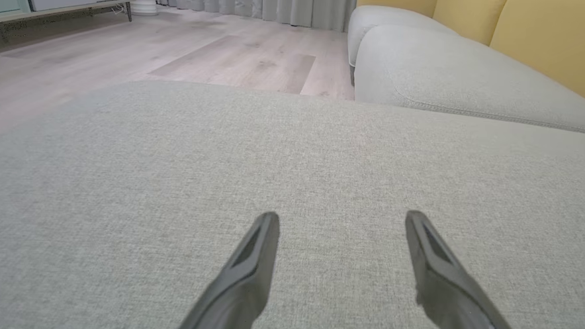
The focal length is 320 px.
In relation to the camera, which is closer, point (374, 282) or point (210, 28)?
point (374, 282)

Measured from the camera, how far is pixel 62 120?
0.351 metres

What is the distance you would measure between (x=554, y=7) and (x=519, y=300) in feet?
4.389

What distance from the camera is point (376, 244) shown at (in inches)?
7.78

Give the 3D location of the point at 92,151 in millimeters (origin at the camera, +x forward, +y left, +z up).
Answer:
(286, 161, 10)

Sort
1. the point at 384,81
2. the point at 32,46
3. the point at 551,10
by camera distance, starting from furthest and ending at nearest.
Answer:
the point at 32,46, the point at 551,10, the point at 384,81

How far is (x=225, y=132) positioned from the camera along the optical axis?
32.2 centimetres

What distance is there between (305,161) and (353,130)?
0.281 ft

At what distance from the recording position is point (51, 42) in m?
2.076

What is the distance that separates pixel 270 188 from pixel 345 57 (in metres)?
2.481

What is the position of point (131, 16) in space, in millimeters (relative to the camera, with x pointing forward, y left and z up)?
(2887, 1283, 1181)

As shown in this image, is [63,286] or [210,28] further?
[210,28]

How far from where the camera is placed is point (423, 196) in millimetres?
239

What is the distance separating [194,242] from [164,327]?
0.172ft

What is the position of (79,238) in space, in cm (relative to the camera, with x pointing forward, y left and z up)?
(19.9, 12.2, -4.3)

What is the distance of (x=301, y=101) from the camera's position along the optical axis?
0.427 m

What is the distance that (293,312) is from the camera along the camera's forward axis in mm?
161

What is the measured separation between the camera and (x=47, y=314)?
0.525 ft

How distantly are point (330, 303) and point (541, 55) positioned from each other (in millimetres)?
1342

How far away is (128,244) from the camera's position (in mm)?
196

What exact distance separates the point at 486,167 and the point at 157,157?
28.8 centimetres

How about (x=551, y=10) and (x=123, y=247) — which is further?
(x=551, y=10)

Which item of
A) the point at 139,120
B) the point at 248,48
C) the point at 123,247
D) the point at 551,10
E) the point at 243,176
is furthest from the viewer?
the point at 248,48
